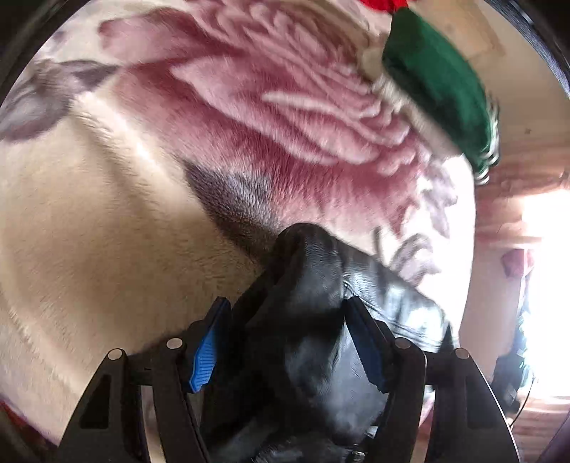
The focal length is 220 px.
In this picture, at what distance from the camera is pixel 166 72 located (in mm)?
124

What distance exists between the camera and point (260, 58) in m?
0.167

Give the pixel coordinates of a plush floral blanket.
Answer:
(107, 232)

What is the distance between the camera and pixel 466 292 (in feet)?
1.576

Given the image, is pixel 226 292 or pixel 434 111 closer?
pixel 226 292

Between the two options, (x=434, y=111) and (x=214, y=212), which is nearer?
(x=214, y=212)

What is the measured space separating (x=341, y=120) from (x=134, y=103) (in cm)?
21.2

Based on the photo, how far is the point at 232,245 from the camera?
0.153m

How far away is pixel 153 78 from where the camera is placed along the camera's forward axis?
0.391 feet

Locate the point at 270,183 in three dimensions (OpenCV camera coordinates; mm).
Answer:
(-13, -46, 172)

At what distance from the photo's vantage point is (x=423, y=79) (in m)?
0.221

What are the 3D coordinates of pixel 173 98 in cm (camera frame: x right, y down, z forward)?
(-9.0, -11.3, 12.9)

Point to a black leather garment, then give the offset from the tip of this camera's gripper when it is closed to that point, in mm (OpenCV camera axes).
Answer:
(321,321), offset (18, 6, -25)

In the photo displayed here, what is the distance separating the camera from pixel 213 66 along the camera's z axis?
0.474 feet

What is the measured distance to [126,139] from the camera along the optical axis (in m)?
0.112

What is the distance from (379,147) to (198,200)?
0.779ft

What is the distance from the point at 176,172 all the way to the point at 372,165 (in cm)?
21.3

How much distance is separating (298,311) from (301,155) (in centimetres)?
14.0

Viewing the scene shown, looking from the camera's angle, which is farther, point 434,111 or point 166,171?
point 434,111
